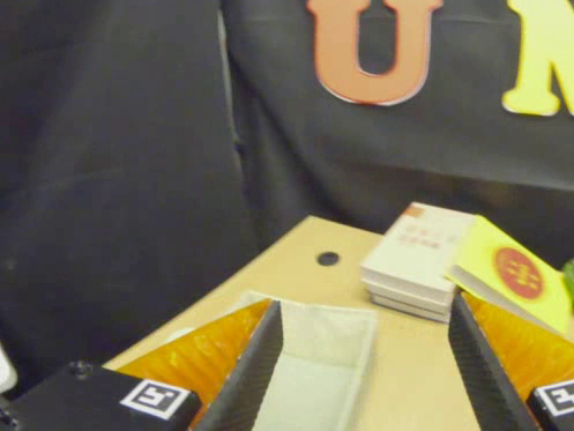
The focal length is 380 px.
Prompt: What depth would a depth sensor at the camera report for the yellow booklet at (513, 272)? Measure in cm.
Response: 56.7 cm from the camera.

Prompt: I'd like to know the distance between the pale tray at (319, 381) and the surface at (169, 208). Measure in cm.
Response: Estimated: 72.8 cm.

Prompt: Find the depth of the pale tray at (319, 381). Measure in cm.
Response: Estimated at 54.6 cm.

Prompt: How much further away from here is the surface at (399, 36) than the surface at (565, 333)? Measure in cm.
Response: It's 21.3 cm farther away.

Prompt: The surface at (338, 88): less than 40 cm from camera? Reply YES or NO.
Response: NO.

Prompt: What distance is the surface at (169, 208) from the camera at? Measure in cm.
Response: Roughly 107.8 cm from the viewpoint.

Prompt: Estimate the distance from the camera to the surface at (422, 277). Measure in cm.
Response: Looks like 59.2 cm.

